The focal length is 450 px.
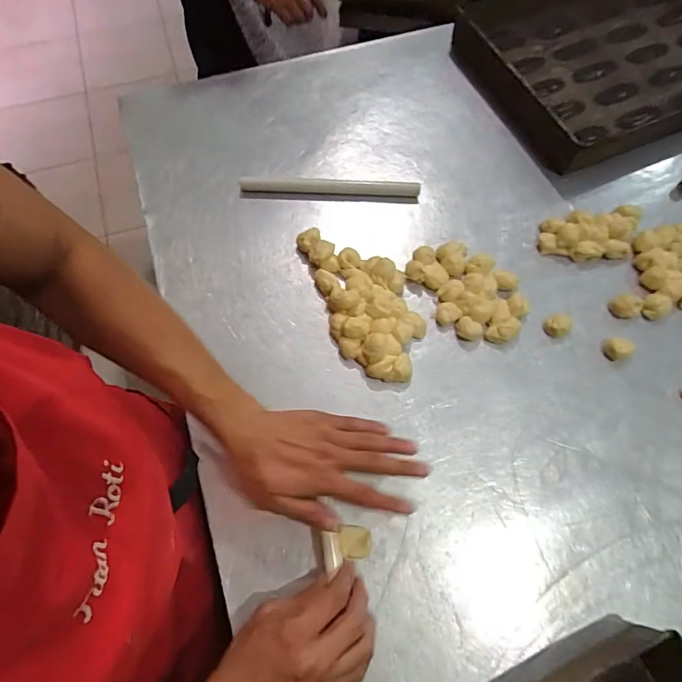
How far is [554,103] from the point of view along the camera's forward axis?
790 millimetres

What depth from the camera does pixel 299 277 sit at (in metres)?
0.63

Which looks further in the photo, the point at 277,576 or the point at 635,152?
the point at 635,152

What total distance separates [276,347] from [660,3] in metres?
1.02

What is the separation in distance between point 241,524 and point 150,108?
25.45 inches

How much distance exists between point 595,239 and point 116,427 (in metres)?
0.65

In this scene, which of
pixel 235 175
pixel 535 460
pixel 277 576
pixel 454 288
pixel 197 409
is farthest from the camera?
pixel 235 175

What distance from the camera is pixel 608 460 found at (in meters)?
0.54

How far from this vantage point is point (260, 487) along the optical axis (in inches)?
17.35

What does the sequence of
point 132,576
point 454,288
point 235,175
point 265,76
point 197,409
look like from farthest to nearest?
point 265,76
point 235,175
point 454,288
point 197,409
point 132,576

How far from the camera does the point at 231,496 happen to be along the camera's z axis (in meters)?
0.51

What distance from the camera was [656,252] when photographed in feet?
2.07

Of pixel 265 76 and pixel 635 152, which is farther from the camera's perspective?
pixel 265 76

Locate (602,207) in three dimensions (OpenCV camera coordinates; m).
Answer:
(0.409, -0.210, 0.698)

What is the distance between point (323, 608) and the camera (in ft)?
1.32

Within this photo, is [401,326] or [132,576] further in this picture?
[401,326]

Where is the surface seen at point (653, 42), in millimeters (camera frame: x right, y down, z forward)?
(574, -548, 819)

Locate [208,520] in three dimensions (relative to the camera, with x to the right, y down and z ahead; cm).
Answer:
(-14.9, 20.1, 50.2)

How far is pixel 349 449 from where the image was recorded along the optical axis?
0.46 metres

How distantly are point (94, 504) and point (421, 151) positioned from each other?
678 mm

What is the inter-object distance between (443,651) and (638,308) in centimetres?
48.8

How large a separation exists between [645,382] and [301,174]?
1.867 feet

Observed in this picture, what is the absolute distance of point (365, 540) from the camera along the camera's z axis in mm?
491
